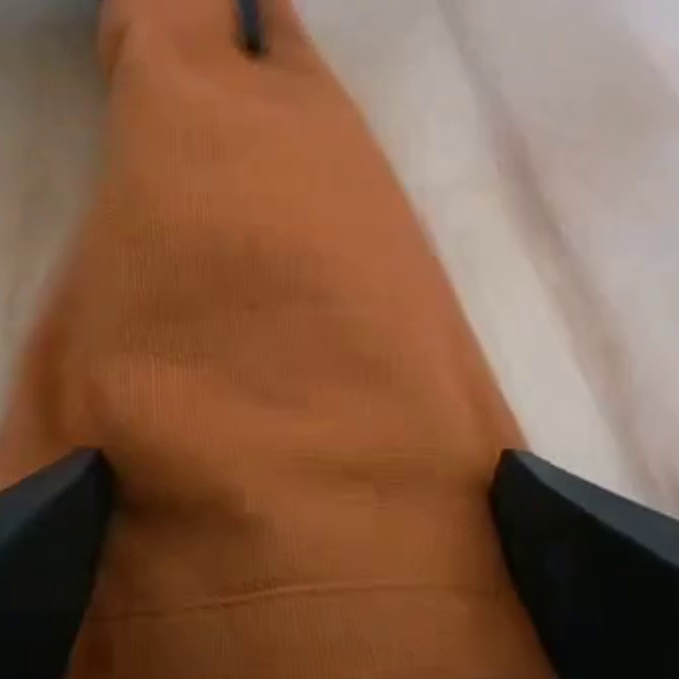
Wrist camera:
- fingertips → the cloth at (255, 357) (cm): 2
